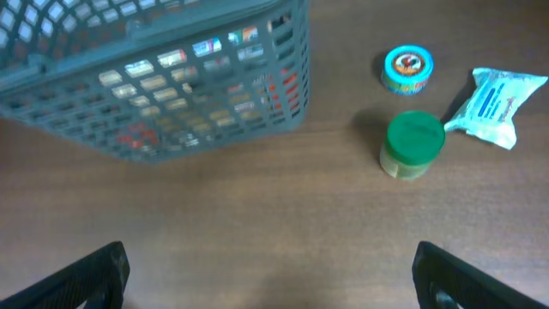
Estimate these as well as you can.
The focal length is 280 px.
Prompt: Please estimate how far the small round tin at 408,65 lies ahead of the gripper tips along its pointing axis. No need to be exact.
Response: 39 cm

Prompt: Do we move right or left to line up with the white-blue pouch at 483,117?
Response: right

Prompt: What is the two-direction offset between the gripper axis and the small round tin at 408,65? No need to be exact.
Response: right by 21 cm, up by 2 cm

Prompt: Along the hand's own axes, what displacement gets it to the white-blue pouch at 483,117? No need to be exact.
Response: right by 29 cm, down by 4 cm, forward by 30 cm

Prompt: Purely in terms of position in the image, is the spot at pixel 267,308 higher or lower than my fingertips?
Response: lower

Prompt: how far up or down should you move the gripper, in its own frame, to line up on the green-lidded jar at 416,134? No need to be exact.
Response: down by 5 cm

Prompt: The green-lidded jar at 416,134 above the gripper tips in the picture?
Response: yes

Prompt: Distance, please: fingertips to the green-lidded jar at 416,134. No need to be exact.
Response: 31 cm

